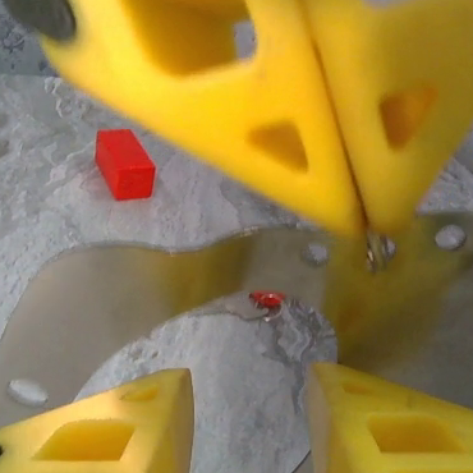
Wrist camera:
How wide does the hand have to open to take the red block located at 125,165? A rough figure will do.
About 0.04 m across.
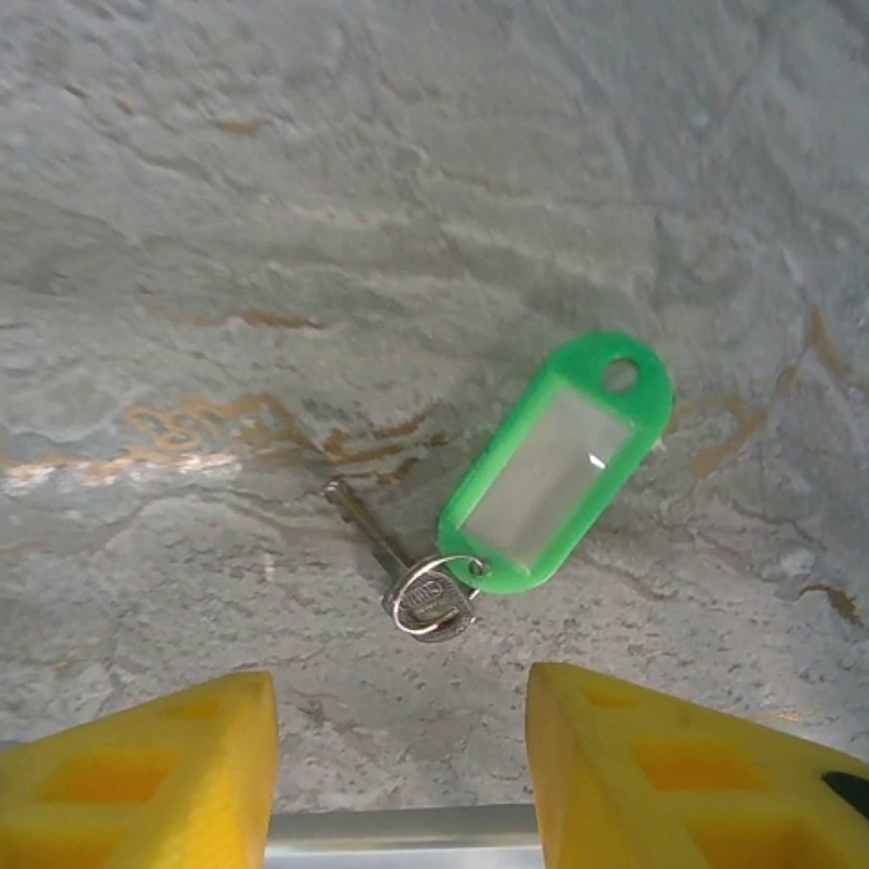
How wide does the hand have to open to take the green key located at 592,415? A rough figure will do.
About 0.02 m across.
